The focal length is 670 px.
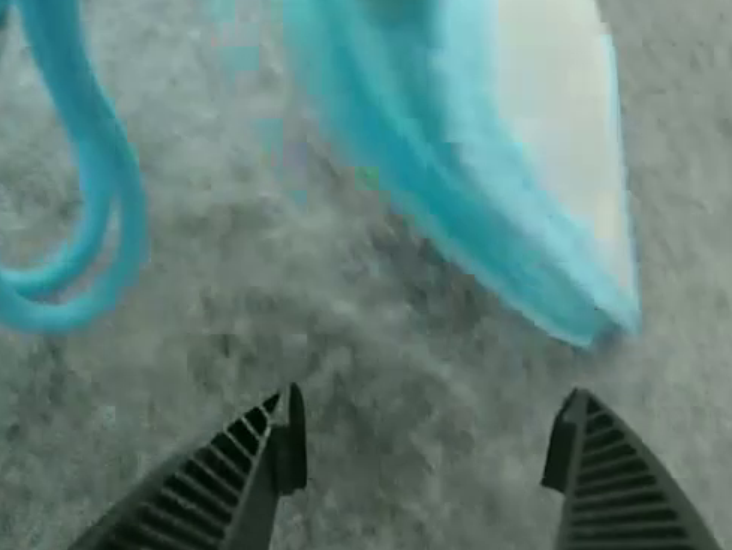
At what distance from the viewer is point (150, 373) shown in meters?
0.19

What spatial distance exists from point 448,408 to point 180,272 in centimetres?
9.6

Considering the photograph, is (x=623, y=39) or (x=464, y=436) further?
(x=623, y=39)

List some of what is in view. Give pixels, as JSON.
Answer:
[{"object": "pouch", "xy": [511, 120]}]

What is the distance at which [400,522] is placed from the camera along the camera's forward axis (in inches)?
8.09

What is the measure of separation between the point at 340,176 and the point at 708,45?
19.5 centimetres

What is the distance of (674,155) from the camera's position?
0.938 ft

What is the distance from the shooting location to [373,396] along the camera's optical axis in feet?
0.69

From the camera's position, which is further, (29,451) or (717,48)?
(717,48)

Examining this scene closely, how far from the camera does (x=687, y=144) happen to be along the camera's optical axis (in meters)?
0.29

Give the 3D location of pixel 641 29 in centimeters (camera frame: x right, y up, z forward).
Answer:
(11.7, 10.4, 29.5)

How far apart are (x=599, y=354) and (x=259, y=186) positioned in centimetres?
13.6

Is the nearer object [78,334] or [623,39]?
[78,334]

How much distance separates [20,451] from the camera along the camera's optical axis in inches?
6.75

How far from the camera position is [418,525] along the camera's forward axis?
0.680 feet

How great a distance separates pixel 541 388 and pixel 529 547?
0.05 metres

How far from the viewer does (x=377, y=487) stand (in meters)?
0.20

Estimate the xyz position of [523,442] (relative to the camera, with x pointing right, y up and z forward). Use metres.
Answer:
(0.053, -0.056, 0.228)
